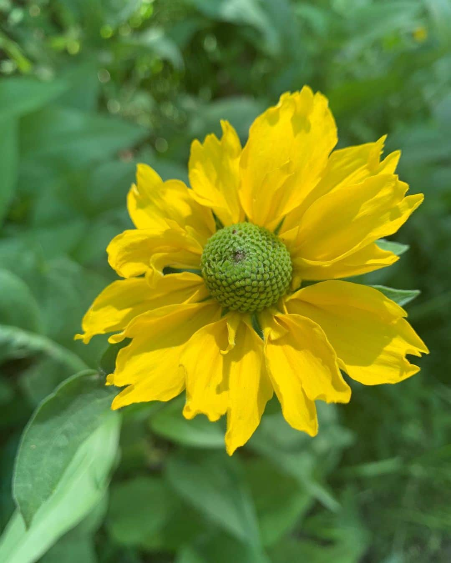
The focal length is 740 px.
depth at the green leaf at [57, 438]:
6.5 inches
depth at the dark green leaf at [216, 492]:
10.6 inches
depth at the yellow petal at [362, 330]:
6.3 inches
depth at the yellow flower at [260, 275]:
6.5 inches
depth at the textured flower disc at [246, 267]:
6.5 inches
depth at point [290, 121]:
6.6 inches
